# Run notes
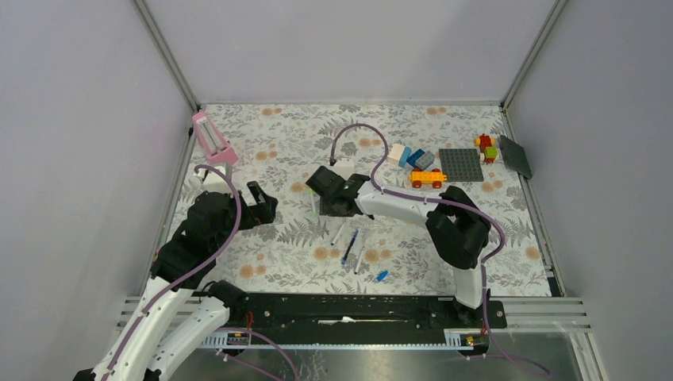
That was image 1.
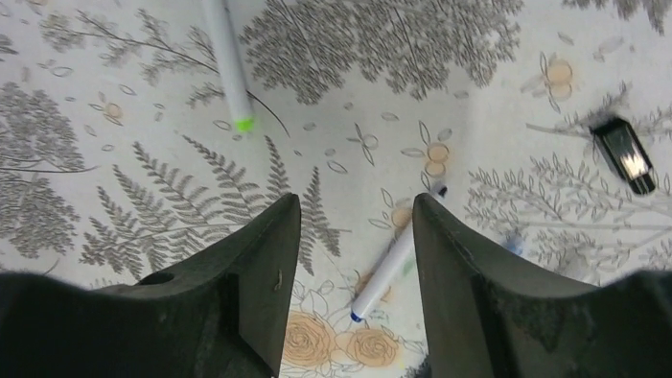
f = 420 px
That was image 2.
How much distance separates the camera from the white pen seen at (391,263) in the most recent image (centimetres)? Looks like 21.1cm.
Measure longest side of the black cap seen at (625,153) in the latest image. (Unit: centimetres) About 3.5cm.
